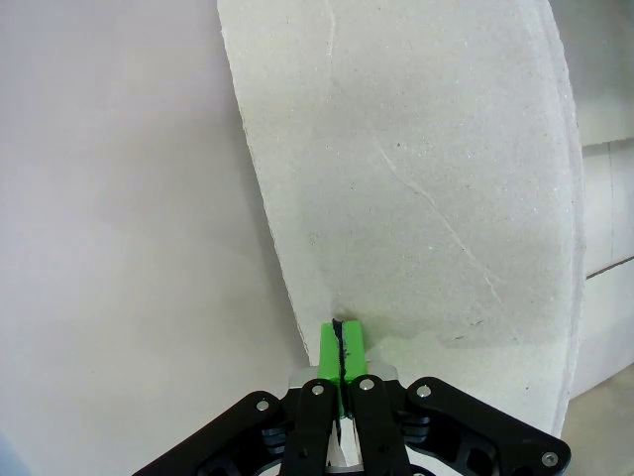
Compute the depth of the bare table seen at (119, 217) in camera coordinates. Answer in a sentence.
From the look of it, the bare table seen at (119, 217) is 7.1 inches from the camera.

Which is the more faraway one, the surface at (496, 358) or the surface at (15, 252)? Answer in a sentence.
Comparing the surface at (496, 358) with the surface at (15, 252), the object at greater depth is the surface at (15, 252).

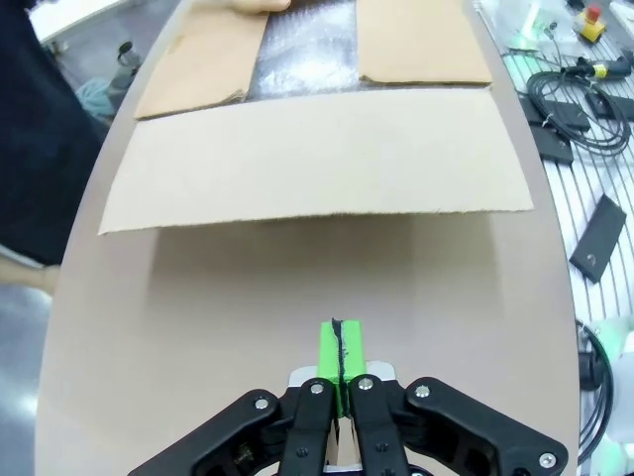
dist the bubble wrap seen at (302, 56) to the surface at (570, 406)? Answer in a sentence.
Between the bubble wrap seen at (302, 56) and the surface at (570, 406), the distance is 16.5 inches.

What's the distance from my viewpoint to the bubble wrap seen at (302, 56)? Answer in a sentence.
The image puts the bubble wrap seen at (302, 56) at a depth of 12.6 inches.

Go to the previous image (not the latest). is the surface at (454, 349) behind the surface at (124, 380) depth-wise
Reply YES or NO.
NO

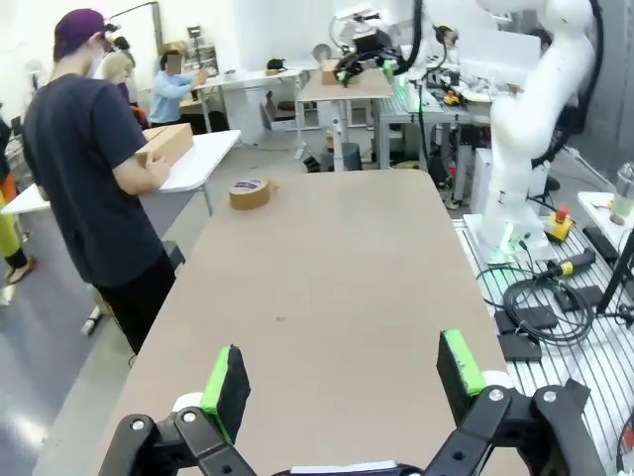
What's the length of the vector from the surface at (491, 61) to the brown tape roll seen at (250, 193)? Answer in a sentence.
From the surface at (491, 61) to the brown tape roll seen at (250, 193) it is 78.0 inches.

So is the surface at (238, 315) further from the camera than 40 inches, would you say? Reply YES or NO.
NO

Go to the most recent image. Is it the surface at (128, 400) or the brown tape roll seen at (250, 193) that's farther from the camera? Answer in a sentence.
Between the surface at (128, 400) and the brown tape roll seen at (250, 193), the greater distance from the camera belongs to the brown tape roll seen at (250, 193).

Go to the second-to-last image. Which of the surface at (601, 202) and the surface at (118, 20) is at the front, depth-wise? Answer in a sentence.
Between the surface at (118, 20) and the surface at (601, 202), the nearer to the camera turns out to be the surface at (601, 202).

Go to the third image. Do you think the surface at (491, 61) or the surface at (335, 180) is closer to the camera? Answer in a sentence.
Out of the surface at (491, 61) and the surface at (335, 180), closest to the camera is the surface at (335, 180).

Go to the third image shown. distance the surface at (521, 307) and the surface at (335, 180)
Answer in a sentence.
The direct distance between the surface at (521, 307) and the surface at (335, 180) works out to 23.7 inches.

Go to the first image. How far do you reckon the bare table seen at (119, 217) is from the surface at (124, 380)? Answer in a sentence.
The actual distance between the bare table seen at (119, 217) and the surface at (124, 380) is close to 4.5 inches.

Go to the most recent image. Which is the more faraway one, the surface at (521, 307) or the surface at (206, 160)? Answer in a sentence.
Of the surface at (521, 307) and the surface at (206, 160), the one with the larger depth is the surface at (206, 160).

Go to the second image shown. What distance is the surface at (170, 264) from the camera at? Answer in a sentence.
The distance between the camera and the surface at (170, 264) comes out to 14.3 inches.

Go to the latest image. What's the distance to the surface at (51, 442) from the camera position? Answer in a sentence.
The distance between the camera and the surface at (51, 442) comes out to 46.0 inches.

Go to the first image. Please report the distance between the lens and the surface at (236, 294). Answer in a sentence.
The surface at (236, 294) has a depth from the camera of 7.7 inches.

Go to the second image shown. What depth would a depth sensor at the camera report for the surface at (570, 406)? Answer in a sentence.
The surface at (570, 406) appears at a camera distance of 9.6 inches.

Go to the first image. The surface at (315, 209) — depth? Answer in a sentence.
From the look of it, the surface at (315, 209) is 5.9 inches from the camera.

